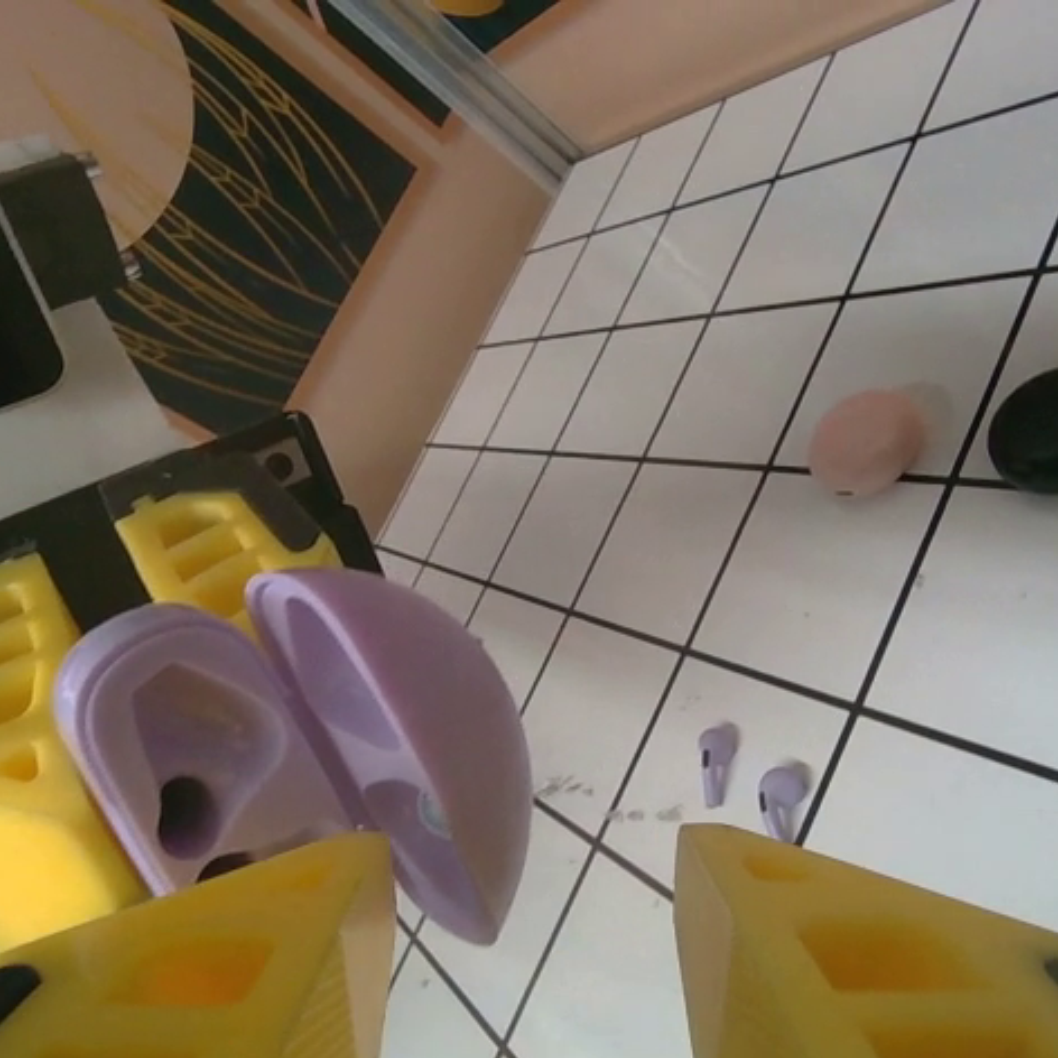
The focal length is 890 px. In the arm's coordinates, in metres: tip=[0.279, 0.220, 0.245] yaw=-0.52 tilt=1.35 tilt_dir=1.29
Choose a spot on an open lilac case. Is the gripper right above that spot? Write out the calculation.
Open lilac case: pixel (359, 718)
Where the gripper would land: right of the image
Error right in the image ≈ -0.015 m
Error up in the image ≈ 0.019 m
Image right, in the arm's axes = (cos(yaw), sin(yaw)) = (cos(-0.52), sin(-0.52)) = (0.868, -0.497)
Image up, in the arm's axes = (-sin(yaw), cos(yaw)) = (0.497, 0.868)
Move = error right · image right + error up · image up = -0.015 · (0.868, -0.497) + 0.019 · (0.497, 0.868) = (-0.004, 0.024) m
Target = tip + move = (0.279, 0.220) + (-0.004, 0.024) = (0.275, 0.244) m
Length of the move = √((-0.004)² + 0.024²) = 0.024 m
Lined up (within 0.02 m)? 0.024 ≥ 0.02, so no
